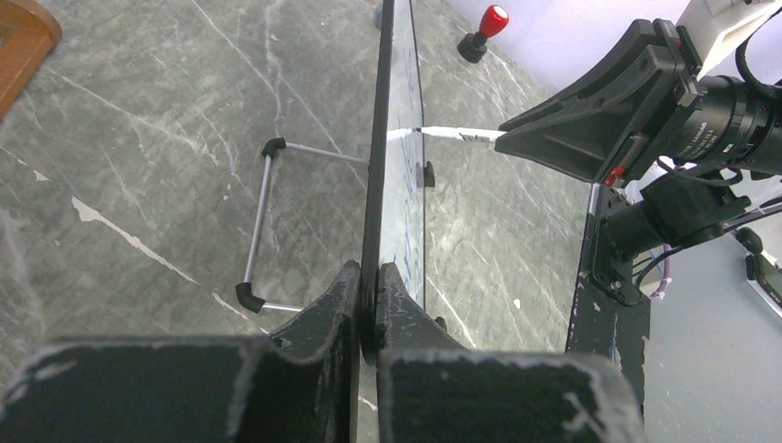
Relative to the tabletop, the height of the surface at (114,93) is 0.0 centimeters.
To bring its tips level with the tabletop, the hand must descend 17.3 centimeters.
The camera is 29.9 centimeters above the tabletop.
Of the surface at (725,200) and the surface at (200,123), the surface at (725,200) is higher.
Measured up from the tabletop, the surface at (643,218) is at 6.7 centimeters.
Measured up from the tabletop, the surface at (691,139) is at 21.3 centimeters.
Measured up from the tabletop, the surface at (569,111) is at 17.7 centimeters.
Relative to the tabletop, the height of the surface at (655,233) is 7.3 centimeters.
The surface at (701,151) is 21.0 centimeters above the tabletop.
